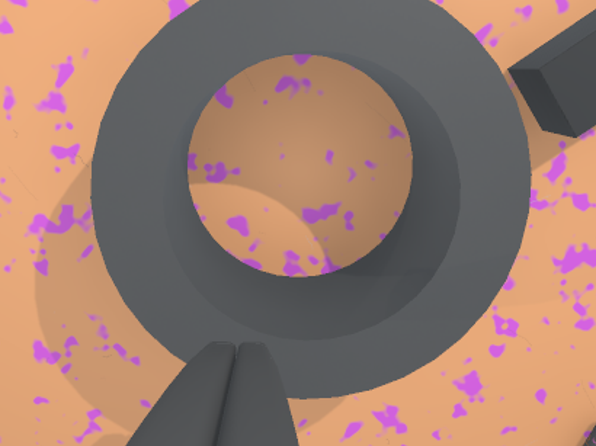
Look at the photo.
> The spot at 374,270 is how far from the camera, in cm?
18.5
> between the spot at 582,414 and the block at 589,66 which is further from camera
spot at 582,414
> I'd like the distance from the camera to the spot at 164,170. In cm, please.
14.0
> What is the depth value of the spot at 214,153, in cm?
18.8
> The block at 589,66 to the spot at 288,156, how far, in cm?
9.3
> Distance of the spot at 288,156 from the lens, in cm?
19.0
> Find the depth of the spot at 499,346. In cm, please.
21.3
> Need depth of the spot at 55,289 from the camera. In cm, please.
19.7
